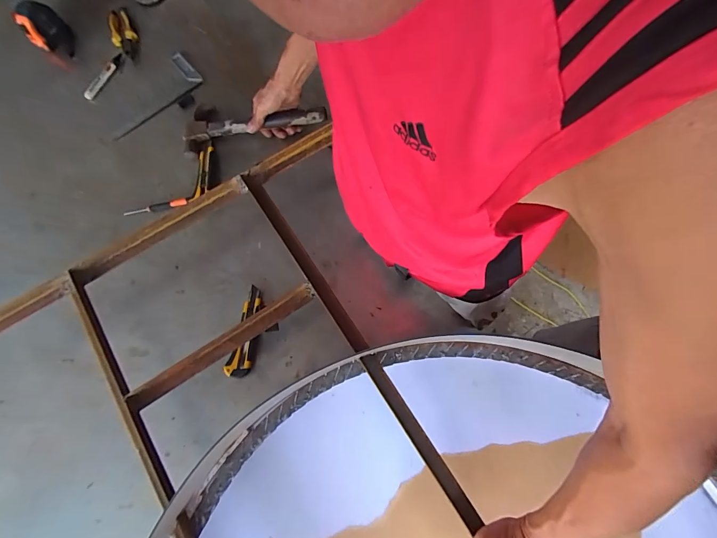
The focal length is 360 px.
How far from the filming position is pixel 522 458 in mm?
601

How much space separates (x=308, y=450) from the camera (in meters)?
0.574

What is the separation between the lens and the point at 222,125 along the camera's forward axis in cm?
73.0

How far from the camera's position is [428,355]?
0.544 meters

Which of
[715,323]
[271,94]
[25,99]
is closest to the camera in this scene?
[715,323]

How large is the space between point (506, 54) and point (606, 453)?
1.030 ft

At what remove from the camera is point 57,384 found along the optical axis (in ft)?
2.102

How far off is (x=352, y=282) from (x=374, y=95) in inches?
17.69

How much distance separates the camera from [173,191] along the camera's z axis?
29.82 inches

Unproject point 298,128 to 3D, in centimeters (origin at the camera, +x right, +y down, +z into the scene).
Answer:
(-12.1, -28.2, 71.8)

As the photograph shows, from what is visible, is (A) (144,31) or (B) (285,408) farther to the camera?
(A) (144,31)

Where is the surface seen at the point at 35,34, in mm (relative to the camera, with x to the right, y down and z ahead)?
(-732, -531, 813)

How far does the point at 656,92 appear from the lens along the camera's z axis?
11.2 centimetres

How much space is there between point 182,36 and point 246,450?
35.48 inches

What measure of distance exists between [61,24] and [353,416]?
112.0 cm

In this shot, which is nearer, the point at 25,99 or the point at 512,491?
the point at 512,491

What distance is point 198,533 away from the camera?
1.587 ft

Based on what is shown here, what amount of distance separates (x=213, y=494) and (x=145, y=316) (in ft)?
1.130

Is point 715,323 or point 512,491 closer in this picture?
point 715,323

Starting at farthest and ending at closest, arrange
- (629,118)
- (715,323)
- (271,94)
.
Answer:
1. (271,94)
2. (715,323)
3. (629,118)

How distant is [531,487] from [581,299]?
3.162ft

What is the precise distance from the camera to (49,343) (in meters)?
0.629

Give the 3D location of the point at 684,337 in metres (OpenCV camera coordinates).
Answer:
(0.156, 0.033, 0.171)
